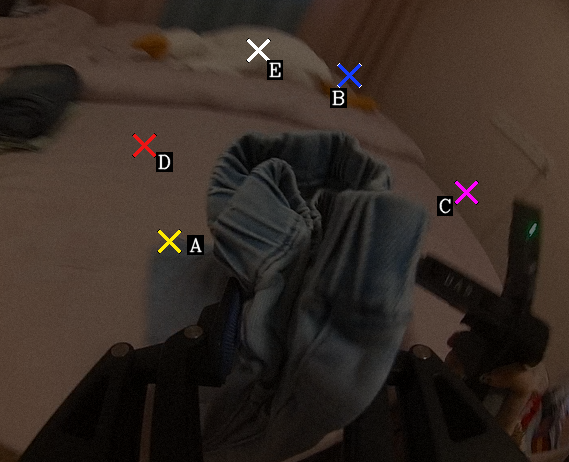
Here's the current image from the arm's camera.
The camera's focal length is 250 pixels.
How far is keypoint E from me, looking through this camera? ~60.6 cm
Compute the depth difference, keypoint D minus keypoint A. ~9.9 cm
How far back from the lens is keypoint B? ~117.9 cm
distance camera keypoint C ~87.8 cm
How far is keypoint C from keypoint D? ~117.9 cm
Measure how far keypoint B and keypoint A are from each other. ~138.2 cm
